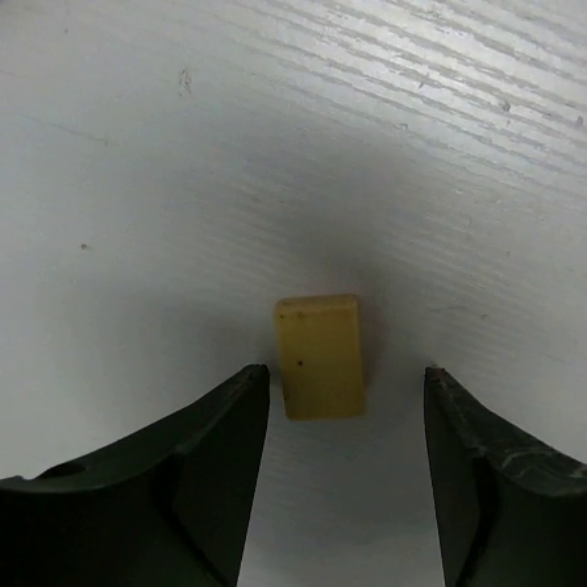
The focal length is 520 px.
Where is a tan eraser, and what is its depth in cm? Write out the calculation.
Position in the image: (320, 354)
Endpoints: (316, 297), (324, 419)
Span in the image = sqrt((324 - 316)^2 + (419 - 297)^2) = 122 px
Physical span: about 3.4 cm
Depth = focal length * physical span / span in the image = 520 * 3.4 / 122 = 14.5 cm
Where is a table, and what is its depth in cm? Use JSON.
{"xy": [585, 158], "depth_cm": 13.1}
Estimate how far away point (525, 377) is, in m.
0.151
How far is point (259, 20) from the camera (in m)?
0.123
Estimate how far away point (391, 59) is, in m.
0.125
